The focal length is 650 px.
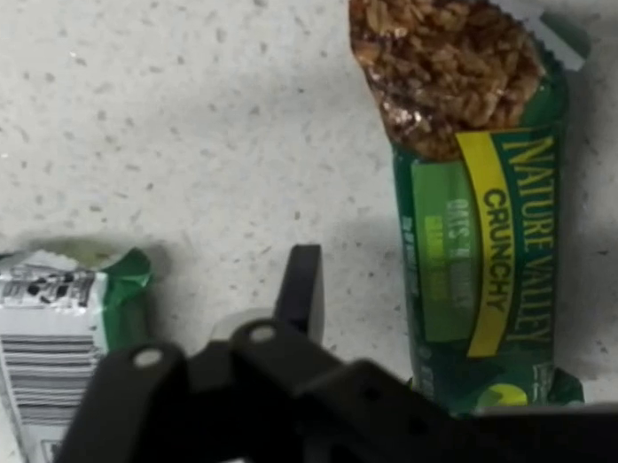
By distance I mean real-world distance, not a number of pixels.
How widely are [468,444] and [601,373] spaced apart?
14.8 cm

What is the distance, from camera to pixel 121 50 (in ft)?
0.549

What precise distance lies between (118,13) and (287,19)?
1.64 inches

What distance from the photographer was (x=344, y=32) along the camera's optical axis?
0.520 feet

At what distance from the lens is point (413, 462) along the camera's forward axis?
0.078 m

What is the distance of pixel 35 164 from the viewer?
0.186 m

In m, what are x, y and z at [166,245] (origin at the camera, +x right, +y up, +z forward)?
(-0.041, -0.004, 0.196)

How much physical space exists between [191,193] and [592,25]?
4.54 inches

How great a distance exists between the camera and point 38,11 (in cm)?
16.4

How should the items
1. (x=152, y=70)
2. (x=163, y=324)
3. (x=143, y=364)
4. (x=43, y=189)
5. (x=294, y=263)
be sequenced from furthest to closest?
(x=163, y=324) → (x=43, y=189) → (x=152, y=70) → (x=294, y=263) → (x=143, y=364)

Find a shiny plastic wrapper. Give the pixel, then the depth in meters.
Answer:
(481, 254), 0.160 meters

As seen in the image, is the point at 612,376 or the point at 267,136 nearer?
the point at 267,136

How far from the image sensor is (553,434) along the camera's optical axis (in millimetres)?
89

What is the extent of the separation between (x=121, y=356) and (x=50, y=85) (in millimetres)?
92

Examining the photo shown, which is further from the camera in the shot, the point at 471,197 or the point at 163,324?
the point at 163,324

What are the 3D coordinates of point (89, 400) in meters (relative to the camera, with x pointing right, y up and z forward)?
(-0.032, -0.025, 0.101)

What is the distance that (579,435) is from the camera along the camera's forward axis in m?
0.088

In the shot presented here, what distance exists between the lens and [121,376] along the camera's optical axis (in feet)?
0.351
